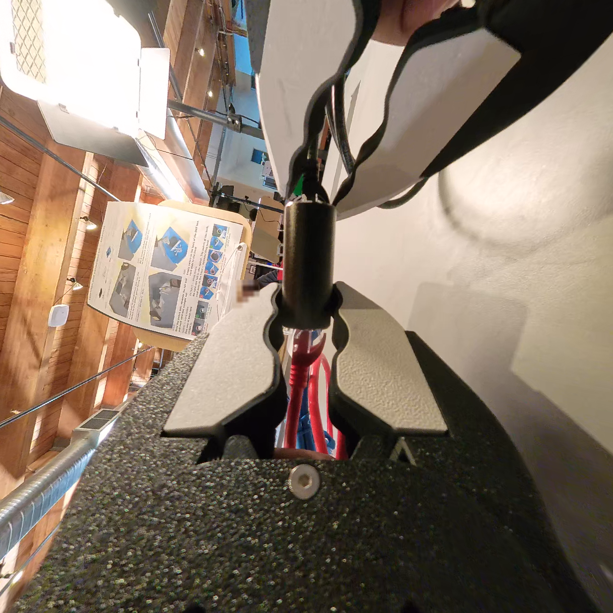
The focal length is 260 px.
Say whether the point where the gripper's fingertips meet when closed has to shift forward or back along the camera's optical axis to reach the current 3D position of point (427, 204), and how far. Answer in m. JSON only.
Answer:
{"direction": "forward", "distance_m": 0.053}

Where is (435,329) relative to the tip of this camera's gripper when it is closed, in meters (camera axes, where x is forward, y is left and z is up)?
(0.017, -0.081, -0.025)

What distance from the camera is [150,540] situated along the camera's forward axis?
0.139 ft

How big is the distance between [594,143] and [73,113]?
0.727 meters

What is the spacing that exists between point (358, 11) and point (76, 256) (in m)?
4.820

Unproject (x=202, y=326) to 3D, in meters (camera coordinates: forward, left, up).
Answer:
(0.592, 0.240, -0.047)

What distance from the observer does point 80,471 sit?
3259mm

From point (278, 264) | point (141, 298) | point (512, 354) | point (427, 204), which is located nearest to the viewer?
point (512, 354)

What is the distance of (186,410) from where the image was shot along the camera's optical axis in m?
0.067

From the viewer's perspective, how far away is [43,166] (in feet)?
9.008

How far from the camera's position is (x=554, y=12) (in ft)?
0.198

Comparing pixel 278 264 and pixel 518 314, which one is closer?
pixel 518 314

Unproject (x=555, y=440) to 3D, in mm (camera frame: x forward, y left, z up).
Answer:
(91, -88, -47)

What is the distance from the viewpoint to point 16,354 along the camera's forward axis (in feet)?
9.177

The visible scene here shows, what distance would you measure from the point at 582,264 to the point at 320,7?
4.76 inches

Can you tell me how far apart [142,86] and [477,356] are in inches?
33.60

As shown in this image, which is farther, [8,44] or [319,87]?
[8,44]

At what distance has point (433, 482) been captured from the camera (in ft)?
0.163

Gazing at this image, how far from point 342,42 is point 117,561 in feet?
0.423

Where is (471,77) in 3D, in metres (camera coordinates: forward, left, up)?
(0.074, -0.048, 0.066)

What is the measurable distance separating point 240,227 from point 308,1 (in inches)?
21.02

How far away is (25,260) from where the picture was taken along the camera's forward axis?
9.072 feet

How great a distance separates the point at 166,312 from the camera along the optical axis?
59.3 cm

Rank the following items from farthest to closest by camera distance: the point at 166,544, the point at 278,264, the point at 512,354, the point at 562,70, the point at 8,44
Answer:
the point at 278,264, the point at 8,44, the point at 512,354, the point at 562,70, the point at 166,544

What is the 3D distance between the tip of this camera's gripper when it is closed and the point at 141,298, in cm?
59.5

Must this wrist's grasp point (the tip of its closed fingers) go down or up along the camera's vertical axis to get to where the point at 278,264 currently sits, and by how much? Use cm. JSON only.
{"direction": "up", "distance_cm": 31.6}

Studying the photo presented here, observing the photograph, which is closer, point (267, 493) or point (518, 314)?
point (267, 493)
